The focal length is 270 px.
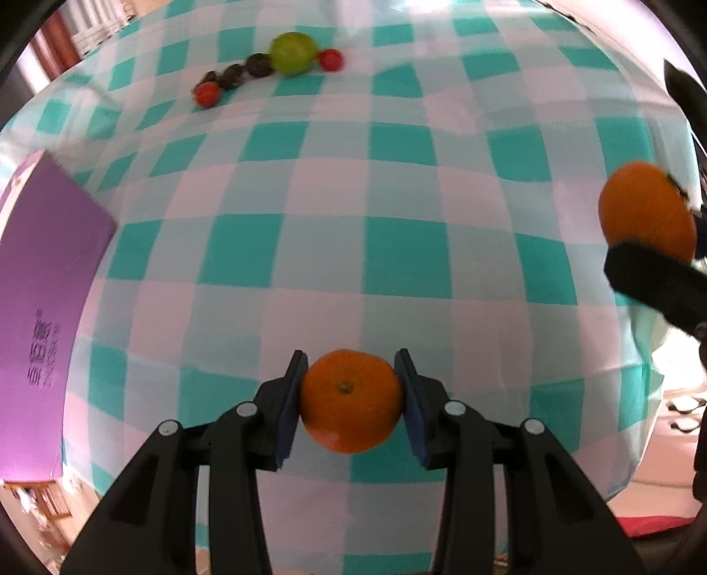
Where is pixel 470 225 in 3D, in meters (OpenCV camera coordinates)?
(0.084, -0.047, 0.177)

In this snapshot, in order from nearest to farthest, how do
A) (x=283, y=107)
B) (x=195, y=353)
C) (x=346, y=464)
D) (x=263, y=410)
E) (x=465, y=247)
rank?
(x=263, y=410) < (x=346, y=464) < (x=195, y=353) < (x=465, y=247) < (x=283, y=107)

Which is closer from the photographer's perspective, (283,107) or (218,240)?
(218,240)

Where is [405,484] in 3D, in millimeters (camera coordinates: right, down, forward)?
(31, 109, 124)

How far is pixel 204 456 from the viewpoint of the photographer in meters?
0.062

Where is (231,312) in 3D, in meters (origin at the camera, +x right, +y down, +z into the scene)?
(-0.074, 0.013, 0.157)

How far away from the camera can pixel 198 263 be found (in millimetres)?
169

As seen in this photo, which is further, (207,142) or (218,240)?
(207,142)

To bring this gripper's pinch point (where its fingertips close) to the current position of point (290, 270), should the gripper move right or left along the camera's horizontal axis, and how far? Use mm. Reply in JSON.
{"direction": "left", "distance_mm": 37}

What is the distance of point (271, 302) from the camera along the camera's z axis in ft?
0.522

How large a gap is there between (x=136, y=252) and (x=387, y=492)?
0.252 m

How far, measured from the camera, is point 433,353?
0.149m

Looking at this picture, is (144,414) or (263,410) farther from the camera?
(144,414)

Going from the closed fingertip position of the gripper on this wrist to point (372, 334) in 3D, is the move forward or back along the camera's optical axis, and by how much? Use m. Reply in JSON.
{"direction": "forward", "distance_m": 0.022}

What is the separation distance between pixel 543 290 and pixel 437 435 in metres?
0.150

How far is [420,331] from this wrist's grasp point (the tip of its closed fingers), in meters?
0.047

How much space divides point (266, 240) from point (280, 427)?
0.130m

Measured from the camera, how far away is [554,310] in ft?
0.509

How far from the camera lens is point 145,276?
166mm

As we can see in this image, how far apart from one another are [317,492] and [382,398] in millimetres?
89

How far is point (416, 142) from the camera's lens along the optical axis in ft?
0.671

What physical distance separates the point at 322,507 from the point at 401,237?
17.4 centimetres

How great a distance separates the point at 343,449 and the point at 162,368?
0.448 ft

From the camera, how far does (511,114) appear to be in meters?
0.179

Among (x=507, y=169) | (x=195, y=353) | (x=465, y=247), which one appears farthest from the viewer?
(x=507, y=169)

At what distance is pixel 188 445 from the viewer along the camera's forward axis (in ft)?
0.204

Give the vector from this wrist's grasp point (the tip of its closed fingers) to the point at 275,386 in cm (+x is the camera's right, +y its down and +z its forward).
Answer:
(-2.7, -0.1, -4.0)
